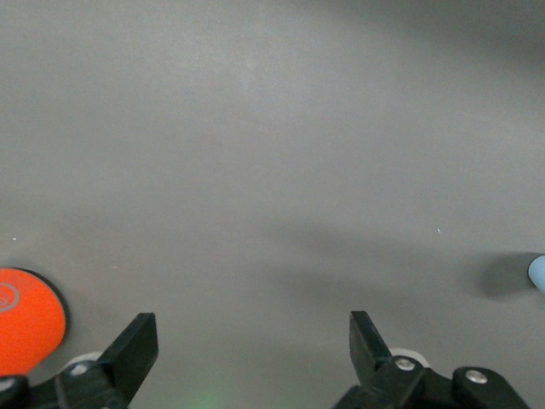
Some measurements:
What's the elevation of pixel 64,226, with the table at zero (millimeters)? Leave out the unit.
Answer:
0
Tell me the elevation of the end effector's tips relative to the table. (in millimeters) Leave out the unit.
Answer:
377
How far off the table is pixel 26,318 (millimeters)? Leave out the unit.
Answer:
68
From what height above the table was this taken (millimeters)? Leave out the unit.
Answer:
522
